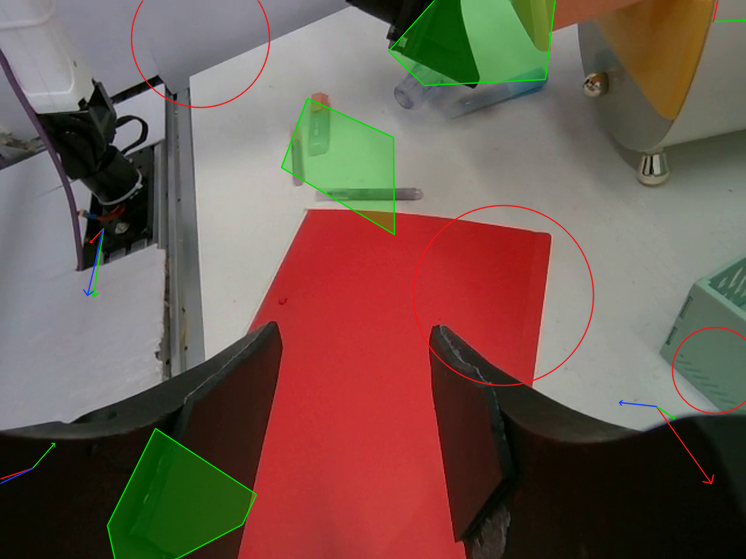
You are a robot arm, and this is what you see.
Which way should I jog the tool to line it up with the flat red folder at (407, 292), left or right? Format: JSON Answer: {"answer": "right"}
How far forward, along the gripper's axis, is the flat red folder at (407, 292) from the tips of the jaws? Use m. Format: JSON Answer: {"answer_m": 0.166}
